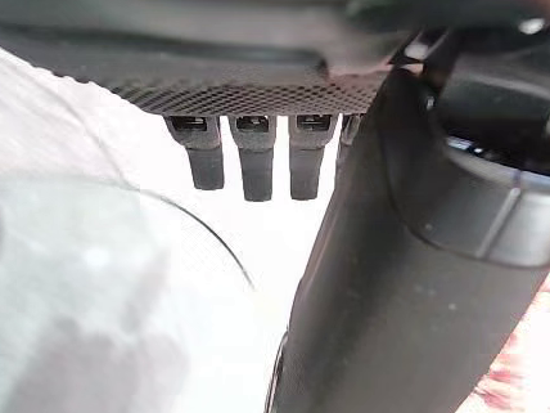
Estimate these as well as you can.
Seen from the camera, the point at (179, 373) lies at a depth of 34.1 cm.
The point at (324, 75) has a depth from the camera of 6.7 cm.
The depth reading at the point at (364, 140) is 6.1 cm.
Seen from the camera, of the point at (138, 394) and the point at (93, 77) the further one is the point at (138, 394).
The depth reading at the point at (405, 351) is 6.1 cm.
